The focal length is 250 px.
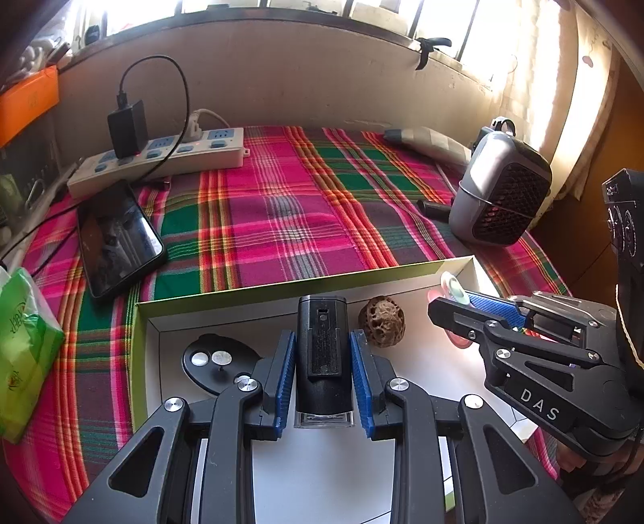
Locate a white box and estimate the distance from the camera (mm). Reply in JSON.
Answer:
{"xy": [281, 288], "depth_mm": 133}

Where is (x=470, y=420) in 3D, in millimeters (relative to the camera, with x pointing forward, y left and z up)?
(54, -44, -43)

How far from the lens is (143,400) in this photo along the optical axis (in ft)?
0.284

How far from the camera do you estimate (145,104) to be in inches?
10.04

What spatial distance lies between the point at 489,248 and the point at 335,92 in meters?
0.361

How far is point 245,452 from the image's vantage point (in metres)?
0.050

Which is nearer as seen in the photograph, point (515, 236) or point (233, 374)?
point (233, 374)

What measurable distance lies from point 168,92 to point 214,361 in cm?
41.7

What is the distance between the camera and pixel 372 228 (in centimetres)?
22.9

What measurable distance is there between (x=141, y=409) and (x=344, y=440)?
108 mm

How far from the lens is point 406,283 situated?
17.2 cm

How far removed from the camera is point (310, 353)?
105 mm

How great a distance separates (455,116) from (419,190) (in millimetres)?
347

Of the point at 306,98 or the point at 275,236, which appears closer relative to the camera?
the point at 275,236

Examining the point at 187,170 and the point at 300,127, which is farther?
the point at 300,127

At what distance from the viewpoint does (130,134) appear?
19.0cm

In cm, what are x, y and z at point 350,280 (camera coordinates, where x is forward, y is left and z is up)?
(14.8, -1.7, -0.4)

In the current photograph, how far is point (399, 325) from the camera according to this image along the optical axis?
13.9 centimetres
